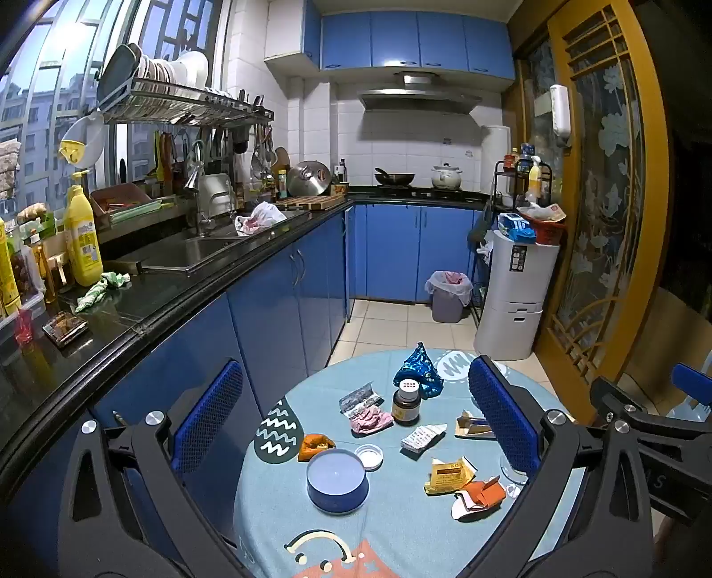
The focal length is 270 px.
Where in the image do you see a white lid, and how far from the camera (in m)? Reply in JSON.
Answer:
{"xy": [368, 457], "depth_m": 0.338}

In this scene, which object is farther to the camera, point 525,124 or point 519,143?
point 519,143

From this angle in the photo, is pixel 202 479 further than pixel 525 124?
No

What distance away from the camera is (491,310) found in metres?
1.358

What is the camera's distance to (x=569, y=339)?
1052 millimetres

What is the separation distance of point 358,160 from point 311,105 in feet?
2.083

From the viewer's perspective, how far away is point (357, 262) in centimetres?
200.8

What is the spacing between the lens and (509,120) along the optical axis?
1.673 meters

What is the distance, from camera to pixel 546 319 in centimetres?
130.8

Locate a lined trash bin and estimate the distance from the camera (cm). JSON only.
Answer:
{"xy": [448, 296], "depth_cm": 171.9}

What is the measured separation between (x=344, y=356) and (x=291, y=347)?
64.1 cm

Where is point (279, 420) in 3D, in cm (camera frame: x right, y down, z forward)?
(-12.5, 22.0, 39.9)

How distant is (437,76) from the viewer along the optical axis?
158.2 cm

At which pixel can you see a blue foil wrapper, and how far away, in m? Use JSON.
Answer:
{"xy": [418, 371], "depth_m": 0.462}

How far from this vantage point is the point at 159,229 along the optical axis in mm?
839

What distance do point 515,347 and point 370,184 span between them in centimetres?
170.9

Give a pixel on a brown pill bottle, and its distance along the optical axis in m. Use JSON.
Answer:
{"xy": [406, 403], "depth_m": 0.383}

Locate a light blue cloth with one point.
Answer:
(392, 529)

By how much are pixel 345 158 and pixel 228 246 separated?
1844 mm

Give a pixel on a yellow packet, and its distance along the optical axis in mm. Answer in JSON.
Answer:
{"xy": [447, 476], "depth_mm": 275}

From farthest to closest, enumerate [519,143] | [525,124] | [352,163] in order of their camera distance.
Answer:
[352,163]
[519,143]
[525,124]

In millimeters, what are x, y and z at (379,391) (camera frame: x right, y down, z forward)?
(44, 190, 468)

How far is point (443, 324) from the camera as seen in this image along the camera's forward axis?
1.780 meters
